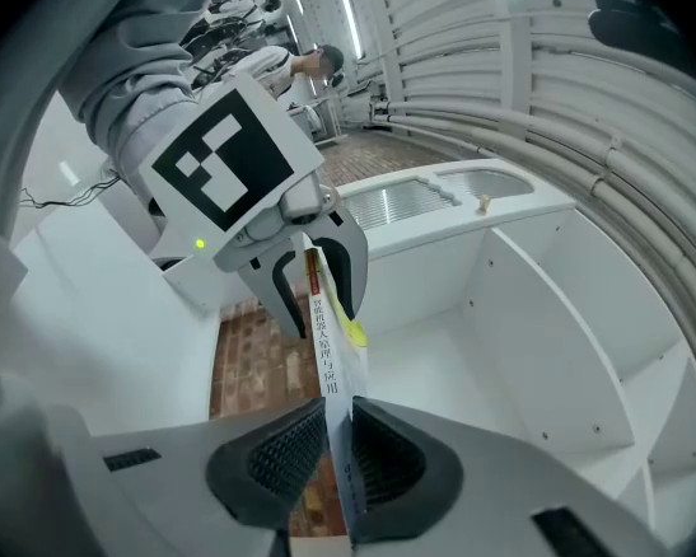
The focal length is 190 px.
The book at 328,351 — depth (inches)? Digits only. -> 5.1
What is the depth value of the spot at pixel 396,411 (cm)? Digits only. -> 8.1
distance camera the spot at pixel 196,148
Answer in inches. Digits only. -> 2.7
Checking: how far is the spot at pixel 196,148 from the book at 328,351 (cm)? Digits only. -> 14.2
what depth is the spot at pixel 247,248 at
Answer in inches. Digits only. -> 5.2
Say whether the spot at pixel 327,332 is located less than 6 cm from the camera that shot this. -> No
